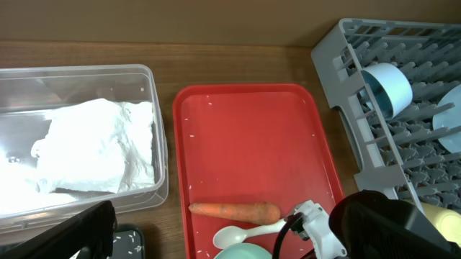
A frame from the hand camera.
[request] wrist camera vertical offset from the gripper axis to the carrot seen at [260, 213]
[A] 20.8 cm up
[B] 20.8 cm down
[reply] B
[request] Work out where to send the fingers, relative to themselves, to reach the white spoon.
[A] 0.1 cm to the right, then 24.2 cm down, then 18.7 cm forward
[B] 0.1 cm to the right, then 24.2 cm up, then 18.7 cm forward
[reply] A
[request] How far apart are the fingertips and the light-blue bowl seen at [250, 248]?
[A] 29.9 cm
[B] 17.4 cm
[reply] A
[request] What is the remaining forward travel for the fingers to reach the carrot?
[A] 70.8 cm
[B] 37.9 cm
[C] 10.9 cm
[D] 20.3 cm
[reply] D
[request] Checking alignment with the carrot: does the arm go left or right?
[A] right
[B] left
[reply] A
